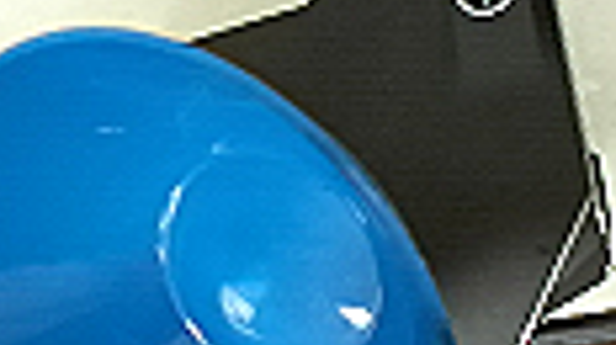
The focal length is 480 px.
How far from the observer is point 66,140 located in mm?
174

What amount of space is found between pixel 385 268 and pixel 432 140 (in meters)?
0.27

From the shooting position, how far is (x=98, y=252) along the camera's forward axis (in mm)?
194

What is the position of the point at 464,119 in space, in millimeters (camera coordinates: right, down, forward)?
(132, -45, 394)

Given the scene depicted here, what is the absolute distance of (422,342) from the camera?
110 mm

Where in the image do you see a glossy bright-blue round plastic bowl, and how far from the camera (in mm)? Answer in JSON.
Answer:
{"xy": [177, 252], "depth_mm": 199}

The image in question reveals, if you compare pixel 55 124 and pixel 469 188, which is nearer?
pixel 55 124

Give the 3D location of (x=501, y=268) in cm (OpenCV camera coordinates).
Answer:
(15.1, 7.4, 35.9)

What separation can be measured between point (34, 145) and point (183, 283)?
0.07 meters

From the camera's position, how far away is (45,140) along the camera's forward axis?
0.564ft

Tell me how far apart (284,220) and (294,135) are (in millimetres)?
37

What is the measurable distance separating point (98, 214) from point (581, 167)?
0.33 metres

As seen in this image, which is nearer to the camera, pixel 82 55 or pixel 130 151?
pixel 82 55

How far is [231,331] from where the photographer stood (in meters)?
0.19

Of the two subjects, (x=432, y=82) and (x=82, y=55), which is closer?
(x=82, y=55)

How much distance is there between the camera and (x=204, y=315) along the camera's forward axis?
7.76 inches

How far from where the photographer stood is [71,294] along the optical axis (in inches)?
7.57

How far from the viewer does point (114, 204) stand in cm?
19.1
